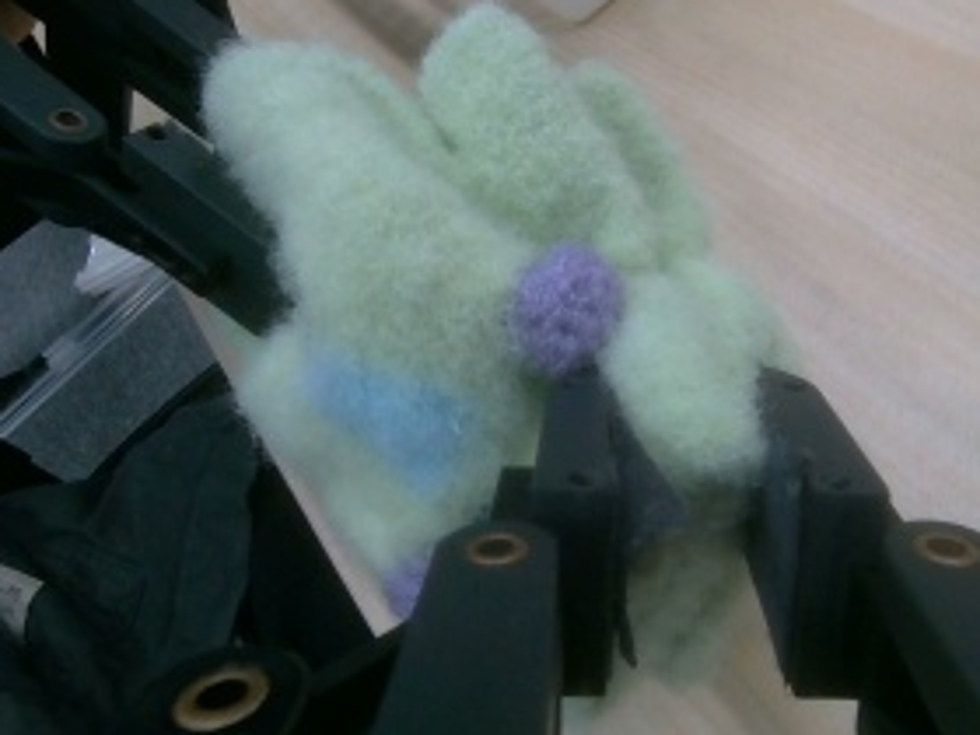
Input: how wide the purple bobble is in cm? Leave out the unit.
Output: 1.4
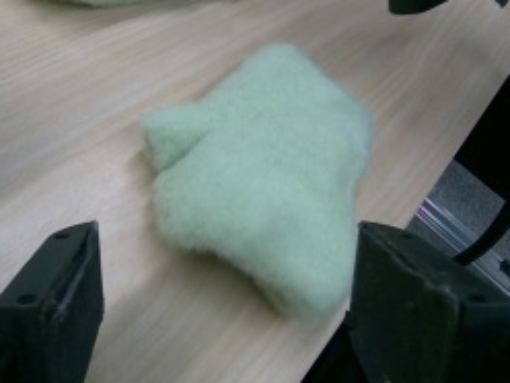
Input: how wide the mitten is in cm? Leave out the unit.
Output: 7.6
